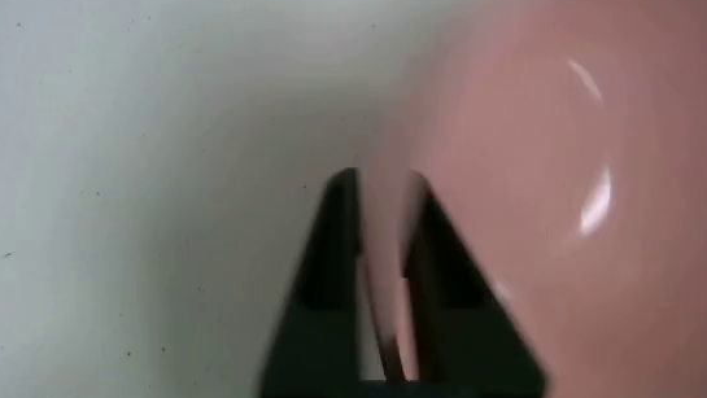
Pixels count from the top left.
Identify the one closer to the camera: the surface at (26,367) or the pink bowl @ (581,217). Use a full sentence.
From the camera's viewpoint, the closer of the surface at (26,367) and the pink bowl @ (581,217) is the surface at (26,367).
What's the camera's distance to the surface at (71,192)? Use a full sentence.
From the lens, the surface at (71,192) is about 139 millimetres away.
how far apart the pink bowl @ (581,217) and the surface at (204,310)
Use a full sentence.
The pink bowl @ (581,217) and the surface at (204,310) sit about 139 millimetres from each other.
